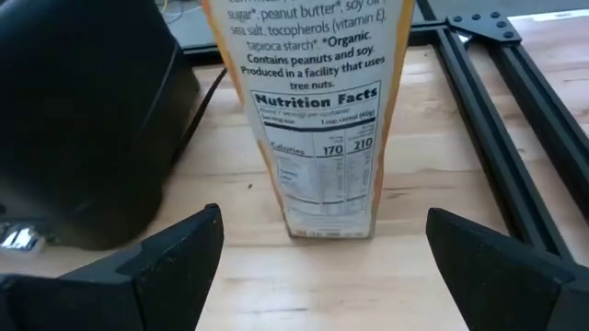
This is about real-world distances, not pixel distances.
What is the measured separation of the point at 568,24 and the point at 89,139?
59.0cm

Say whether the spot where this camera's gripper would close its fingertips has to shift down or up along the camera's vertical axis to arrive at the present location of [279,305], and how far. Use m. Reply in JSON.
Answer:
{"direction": "down", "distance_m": 0.086}

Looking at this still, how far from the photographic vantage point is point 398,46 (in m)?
0.133

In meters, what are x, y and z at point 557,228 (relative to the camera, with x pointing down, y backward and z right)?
(0.048, -0.242, 0.210)

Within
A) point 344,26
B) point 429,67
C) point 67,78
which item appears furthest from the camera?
point 429,67

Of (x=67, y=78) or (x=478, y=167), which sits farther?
(x=478, y=167)

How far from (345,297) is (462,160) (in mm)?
185

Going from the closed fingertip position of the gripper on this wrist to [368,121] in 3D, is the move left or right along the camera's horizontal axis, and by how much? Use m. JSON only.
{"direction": "right", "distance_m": 0.027}

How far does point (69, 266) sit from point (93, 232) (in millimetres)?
44

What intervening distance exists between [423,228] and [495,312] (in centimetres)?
20.2

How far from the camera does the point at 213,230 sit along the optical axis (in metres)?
0.095

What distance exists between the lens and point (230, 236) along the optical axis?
10.43 inches

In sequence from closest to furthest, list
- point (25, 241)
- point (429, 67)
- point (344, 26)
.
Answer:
1. point (344, 26)
2. point (25, 241)
3. point (429, 67)

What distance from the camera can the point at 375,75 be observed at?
0.456 ft

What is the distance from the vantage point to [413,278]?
0.791 ft

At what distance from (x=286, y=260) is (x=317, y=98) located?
0.154 meters

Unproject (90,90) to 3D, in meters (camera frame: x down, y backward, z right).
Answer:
(-0.054, -0.211, -0.144)

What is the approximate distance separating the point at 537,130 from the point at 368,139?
25.2 centimetres

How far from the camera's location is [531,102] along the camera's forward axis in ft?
1.057

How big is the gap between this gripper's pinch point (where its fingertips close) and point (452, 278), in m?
0.043

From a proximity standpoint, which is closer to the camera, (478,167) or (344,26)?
(344,26)

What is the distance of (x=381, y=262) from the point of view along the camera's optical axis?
249mm

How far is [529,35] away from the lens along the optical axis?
40.8 centimetres

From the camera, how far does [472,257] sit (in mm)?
82

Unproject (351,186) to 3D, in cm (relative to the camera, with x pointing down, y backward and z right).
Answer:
(1.2, -20.0, 3.6)

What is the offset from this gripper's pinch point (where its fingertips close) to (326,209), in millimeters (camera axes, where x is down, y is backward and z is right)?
(11, -110, 11)

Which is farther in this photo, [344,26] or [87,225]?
[87,225]
